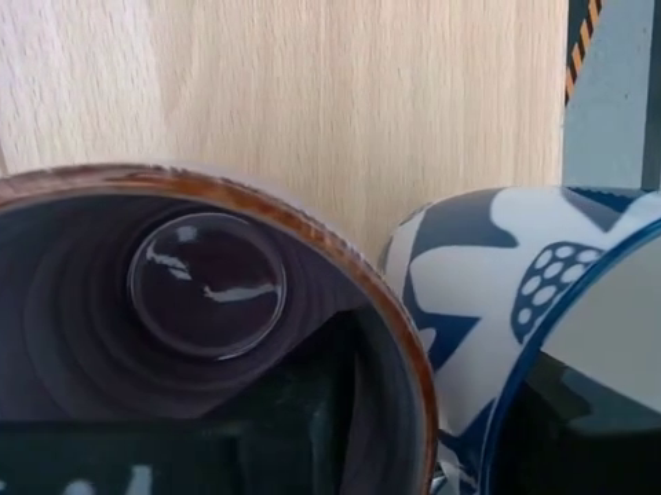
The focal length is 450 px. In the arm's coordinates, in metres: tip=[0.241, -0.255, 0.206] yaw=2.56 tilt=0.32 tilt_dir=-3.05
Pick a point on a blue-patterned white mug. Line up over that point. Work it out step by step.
Blue-patterned white mug: pixel (583, 281)
Going straight down, the gripper lands at: (411, 326)
Gap right in the picture ≈ 0.015 m
Gap up in the picture ≈ 0.019 m
Picture right, in the arm's axes = (cos(yaw), sin(yaw)) = (cos(2.56), sin(2.56)) = (-0.836, 0.549)
Picture up, in the arm's axes = (-sin(yaw), cos(yaw)) = (-0.549, -0.836)
Move = gap right × picture right + gap up × picture up = 0.015 × (-0.836, 0.549) + 0.019 × (-0.549, -0.836) = (-0.023, -0.008) m
Goal = tip + move = (0.241, -0.255) + (-0.023, -0.008) = (0.218, -0.263) m
Distance to move = √((-0.023)² + (-0.008)²) = 0.024 m
Lined up before the move (within 0.02 m)? 0.024 ≥ 0.02, so no
